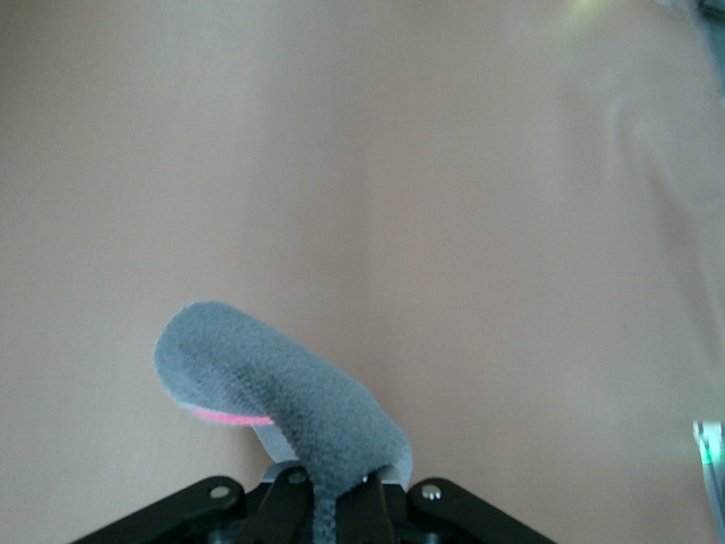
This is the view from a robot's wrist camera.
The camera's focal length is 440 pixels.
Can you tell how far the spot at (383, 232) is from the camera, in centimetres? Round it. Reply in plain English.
Looking through the camera, the spot at (383, 232) is about 44 centimetres away.
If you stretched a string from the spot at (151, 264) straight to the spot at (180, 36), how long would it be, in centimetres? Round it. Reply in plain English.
The spot at (180, 36) lies at a distance from the spot at (151, 264) of about 25 centimetres.
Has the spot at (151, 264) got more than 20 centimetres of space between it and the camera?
yes
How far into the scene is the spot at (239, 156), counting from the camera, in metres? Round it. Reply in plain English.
The distance between the lens and the spot at (239, 156) is 0.42 metres.
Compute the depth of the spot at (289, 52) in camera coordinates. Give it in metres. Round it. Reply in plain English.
Along the camera's viewing axis, the spot at (289, 52) is 0.48 metres out.
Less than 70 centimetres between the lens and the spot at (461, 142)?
yes
